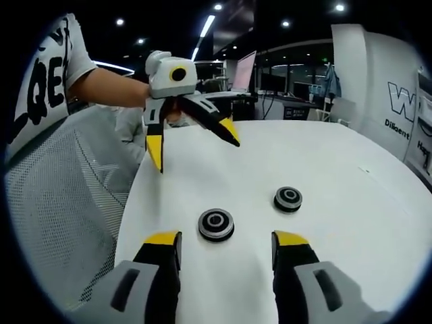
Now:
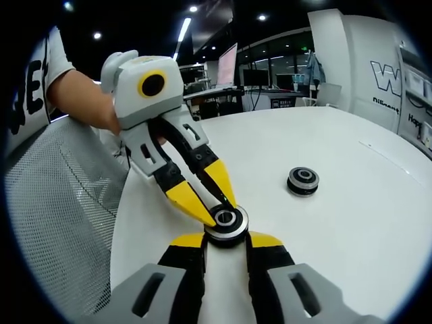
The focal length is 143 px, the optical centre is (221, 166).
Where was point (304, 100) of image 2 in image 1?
[317, 112]
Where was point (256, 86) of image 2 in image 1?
[272, 92]
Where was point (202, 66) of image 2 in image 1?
[221, 63]
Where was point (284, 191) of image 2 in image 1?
[269, 205]
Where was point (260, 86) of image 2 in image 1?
[276, 91]
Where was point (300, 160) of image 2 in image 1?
[293, 178]
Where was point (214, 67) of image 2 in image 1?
[233, 67]
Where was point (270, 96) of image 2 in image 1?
[284, 104]
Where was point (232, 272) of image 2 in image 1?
[213, 262]
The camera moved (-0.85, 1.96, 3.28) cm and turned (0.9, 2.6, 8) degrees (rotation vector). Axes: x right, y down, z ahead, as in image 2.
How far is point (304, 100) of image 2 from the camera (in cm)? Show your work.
In image 1: (317, 112)
Lens distortion: too large to triangulate
Estimated depth ≈ 175.7 cm
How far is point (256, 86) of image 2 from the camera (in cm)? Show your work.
In image 1: (272, 92)
Lens distortion: too large to triangulate
Estimated depth ≈ 235.0 cm
